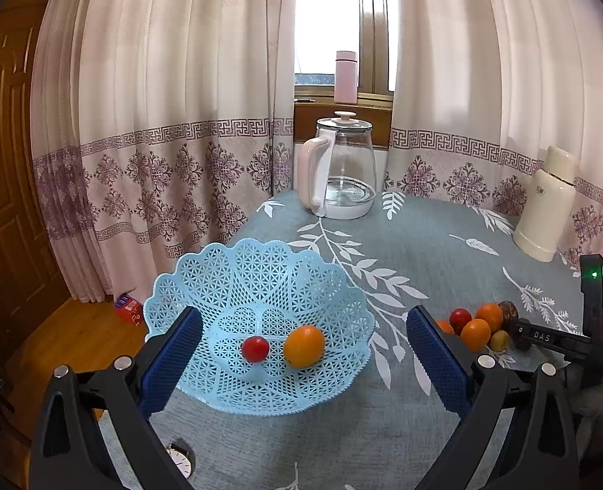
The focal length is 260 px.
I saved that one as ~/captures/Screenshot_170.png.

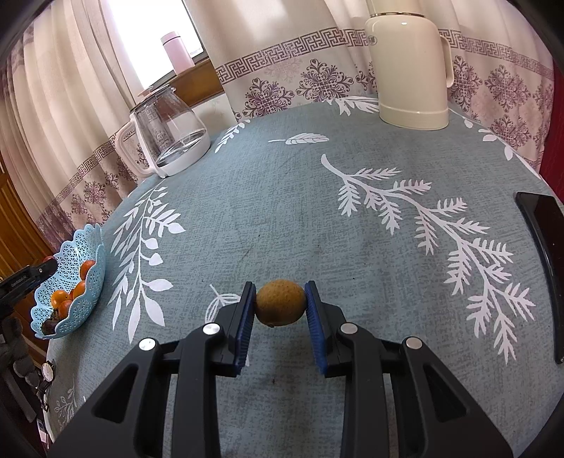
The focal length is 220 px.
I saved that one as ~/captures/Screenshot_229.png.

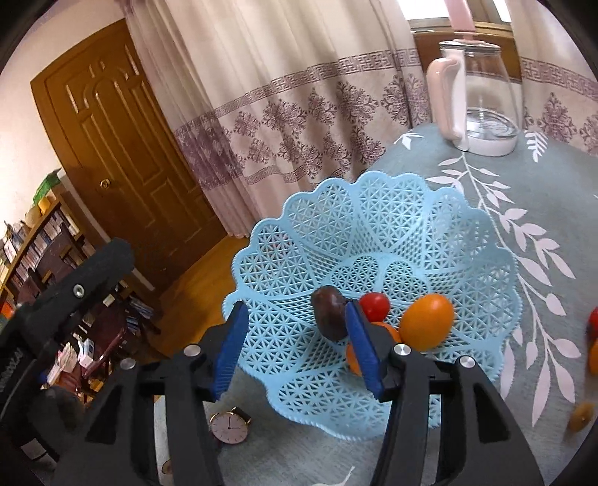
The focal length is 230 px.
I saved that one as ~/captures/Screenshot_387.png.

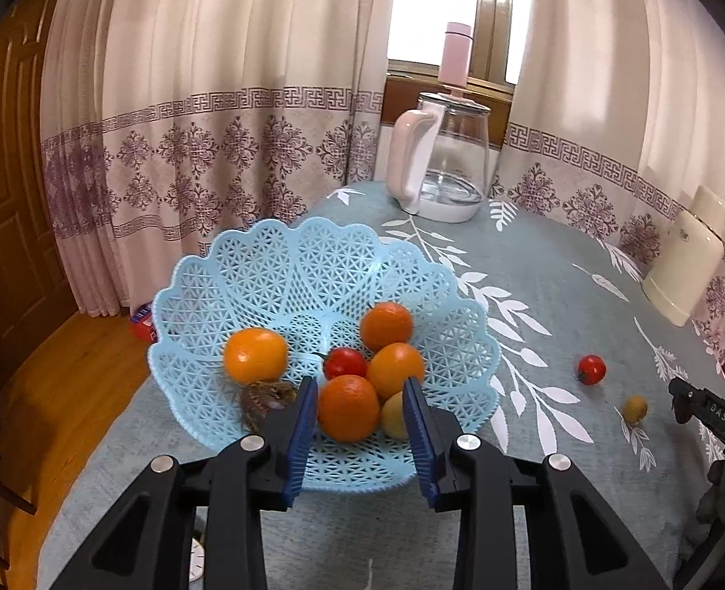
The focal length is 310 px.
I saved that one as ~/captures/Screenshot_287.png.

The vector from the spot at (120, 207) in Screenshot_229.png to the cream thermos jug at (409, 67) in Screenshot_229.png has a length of 24.3 inches.
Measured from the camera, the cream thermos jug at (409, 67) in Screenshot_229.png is 7.5 inches away.
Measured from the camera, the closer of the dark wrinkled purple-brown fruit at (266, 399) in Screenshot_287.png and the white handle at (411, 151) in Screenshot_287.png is the dark wrinkled purple-brown fruit.
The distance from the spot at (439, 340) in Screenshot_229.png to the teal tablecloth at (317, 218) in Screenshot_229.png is 5.4 inches.
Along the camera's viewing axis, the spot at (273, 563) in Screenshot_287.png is 4.2 inches out.
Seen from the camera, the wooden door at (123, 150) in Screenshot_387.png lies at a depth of 44.3 inches.
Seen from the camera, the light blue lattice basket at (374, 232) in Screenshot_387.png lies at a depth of 8.7 inches.
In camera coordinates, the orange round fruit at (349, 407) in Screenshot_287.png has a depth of 6.0 inches.
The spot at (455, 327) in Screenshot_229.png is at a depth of 3.4 inches.
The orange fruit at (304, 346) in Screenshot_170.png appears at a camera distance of 8.7 inches.
